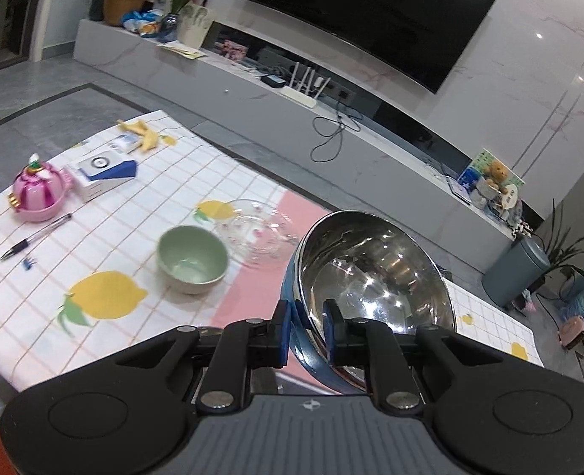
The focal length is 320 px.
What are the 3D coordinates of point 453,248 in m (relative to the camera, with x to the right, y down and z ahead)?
(0.951, 0.067, 1.697)

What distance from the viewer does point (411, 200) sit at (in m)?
1.612

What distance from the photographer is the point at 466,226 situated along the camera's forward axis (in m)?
1.603

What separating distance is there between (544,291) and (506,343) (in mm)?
2017

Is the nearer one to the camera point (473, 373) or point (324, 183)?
point (473, 373)

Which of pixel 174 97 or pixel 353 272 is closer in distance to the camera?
pixel 353 272

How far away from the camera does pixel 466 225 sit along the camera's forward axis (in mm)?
1599

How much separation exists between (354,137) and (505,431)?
1581 mm

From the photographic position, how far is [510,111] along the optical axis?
54.66 inches

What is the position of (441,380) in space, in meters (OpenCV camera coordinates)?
(0.039, 0.038, 0.070)

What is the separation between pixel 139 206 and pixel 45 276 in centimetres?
19.9

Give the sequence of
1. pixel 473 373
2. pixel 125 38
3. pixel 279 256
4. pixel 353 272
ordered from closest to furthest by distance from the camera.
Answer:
1. pixel 473 373
2. pixel 353 272
3. pixel 279 256
4. pixel 125 38

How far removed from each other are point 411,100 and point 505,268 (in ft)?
3.613

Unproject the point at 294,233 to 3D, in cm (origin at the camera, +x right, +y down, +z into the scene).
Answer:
(0.4, -0.7, 58.4)

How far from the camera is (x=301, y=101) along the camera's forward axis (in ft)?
4.880

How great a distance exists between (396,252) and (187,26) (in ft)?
6.369

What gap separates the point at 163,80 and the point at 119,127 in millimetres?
1211

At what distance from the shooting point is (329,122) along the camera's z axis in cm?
148.5

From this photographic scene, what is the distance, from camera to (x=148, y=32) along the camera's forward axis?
4.738ft

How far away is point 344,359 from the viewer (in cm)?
10.0

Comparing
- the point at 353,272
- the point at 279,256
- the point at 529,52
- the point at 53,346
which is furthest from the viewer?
the point at 529,52

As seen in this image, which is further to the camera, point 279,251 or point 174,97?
point 174,97

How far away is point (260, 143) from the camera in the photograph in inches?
64.33
